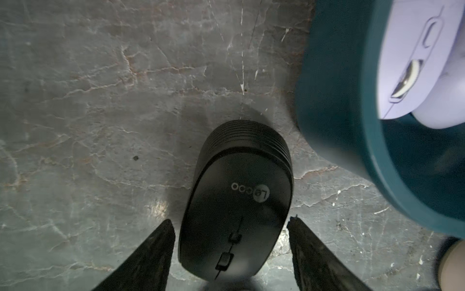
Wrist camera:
Query: the black mouse at (x=239, y=201) less than 2 inches from the end effector fingertips
Write 1 for yes and 0 for no.
Result: 1
